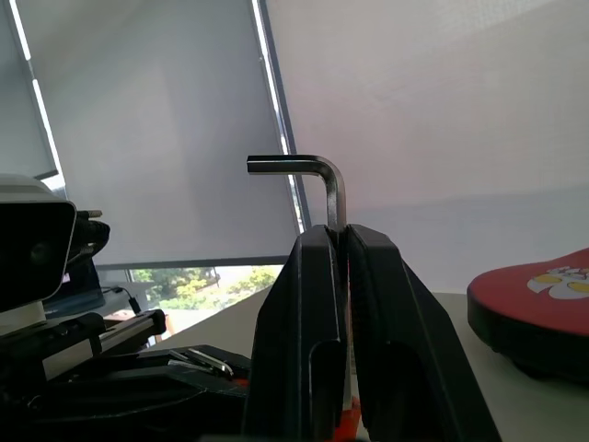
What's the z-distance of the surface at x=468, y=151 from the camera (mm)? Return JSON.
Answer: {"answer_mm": 659}
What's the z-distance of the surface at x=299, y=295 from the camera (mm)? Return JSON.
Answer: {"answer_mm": 66}
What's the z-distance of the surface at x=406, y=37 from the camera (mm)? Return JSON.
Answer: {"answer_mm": 678}
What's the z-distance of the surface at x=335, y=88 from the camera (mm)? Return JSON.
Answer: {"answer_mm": 789}
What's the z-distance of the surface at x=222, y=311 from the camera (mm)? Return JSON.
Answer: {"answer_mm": 697}
